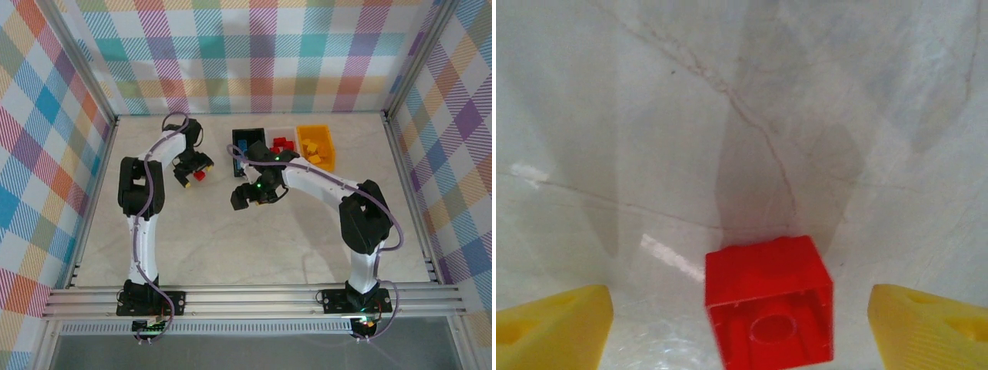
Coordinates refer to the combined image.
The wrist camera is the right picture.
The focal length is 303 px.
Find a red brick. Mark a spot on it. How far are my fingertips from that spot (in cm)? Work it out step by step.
Where the fingertips would meet: pixel (740, 300), depth ≈ 9.3 cm
Red brick: pixel (769, 304), depth ≈ 8.2 cm
Ahead = object depth - fingertip depth = 8.2 - 9.3 = -1.1 cm
Right of the fingertips ≈ 0.8 cm
Down from the fingertips ≈ -0.3 cm
Total distance = √(ahead² + right² + down²) = √((-1.1)² + 0.8² + (-0.3)²) = 1.4 cm
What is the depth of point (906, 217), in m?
0.095
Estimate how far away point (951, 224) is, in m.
0.098
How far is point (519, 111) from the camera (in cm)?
7.1
